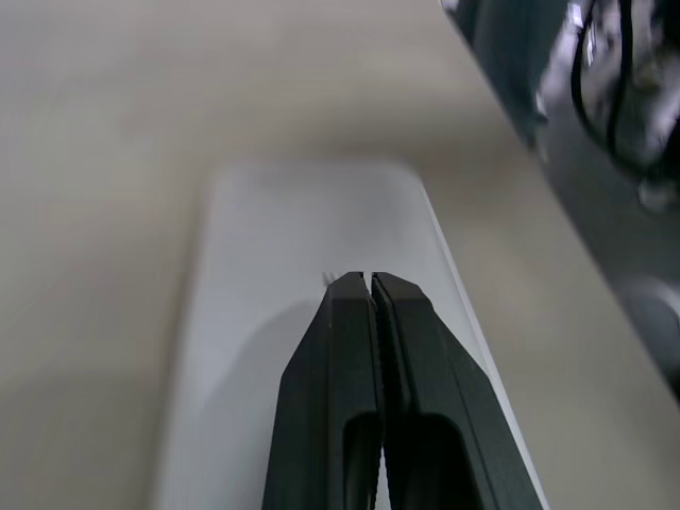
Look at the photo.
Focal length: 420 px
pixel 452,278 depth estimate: 5.4 inches
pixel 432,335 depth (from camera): 2.8 inches
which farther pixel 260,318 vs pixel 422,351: Pixel 260,318
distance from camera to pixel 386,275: 3.6 inches
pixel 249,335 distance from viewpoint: 4.5 inches
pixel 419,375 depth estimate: 2.5 inches
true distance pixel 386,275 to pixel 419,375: 1.3 inches
